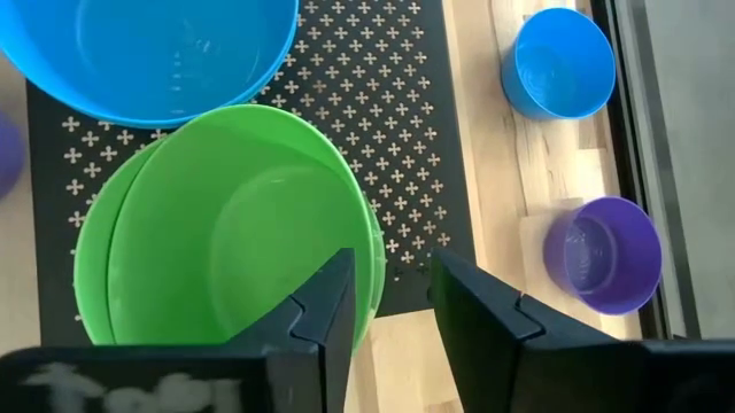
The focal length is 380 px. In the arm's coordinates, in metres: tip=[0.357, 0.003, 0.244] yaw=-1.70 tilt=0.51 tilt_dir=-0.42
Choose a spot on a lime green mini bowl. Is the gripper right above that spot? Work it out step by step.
Lime green mini bowl: pixel (244, 208)
Where the gripper would land: (356, 260)
Offset right in the picture: about -0.059 m
Offset up in the picture: about 0.026 m
Picture right, in the arm's axes = (cos(yaw), sin(yaw)) = (cos(-1.70), sin(-1.70)) = (-0.129, -0.992)
Picture up, in the arm's axes = (-sin(yaw), cos(yaw)) = (0.992, -0.129)
Move = offset right * picture right + offset up * picture up = -0.059 * (-0.129, -0.992) + 0.026 * (0.992, -0.129) = (0.033, 0.055) m
Target = tip + move = (0.357, 0.003) + (0.033, 0.055) = (0.390, 0.058) m
Distance to move = sqrt(0.033^2 + 0.055^2) = 0.064 m
Lined up (within 0.02 m)? 0.064 >= 0.02, so no
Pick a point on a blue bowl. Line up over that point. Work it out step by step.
Blue bowl: pixel (557, 75)
Where the gripper would land: (356, 260)
Offset right in the picture: about 0.251 m
Offset up in the picture: about 0.207 m
Picture right, in the arm's axes = (cos(yaw), sin(yaw)) = (cos(-1.70), sin(-1.70)) = (-0.129, -0.992)
Picture up, in the arm's axes = (-sin(yaw), cos(yaw)) = (0.992, -0.129)
Move = offset right * picture right + offset up * picture up = 0.251 * (-0.129, -0.992) + 0.207 * (0.992, -0.129) = (0.173, -0.276) m
Target = tip + move = (0.357, 0.003) + (0.173, -0.276) = (0.530, -0.273) m
Distance to move = sqrt(0.173^2 + (-0.276)^2) = 0.326 m
Lined up before moving (within 0.02 m)? 0.326 >= 0.02, so no
